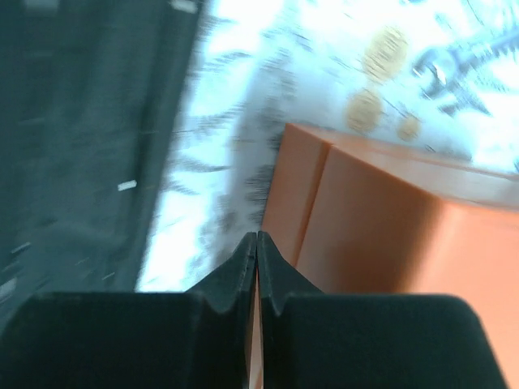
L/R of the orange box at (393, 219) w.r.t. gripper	Right
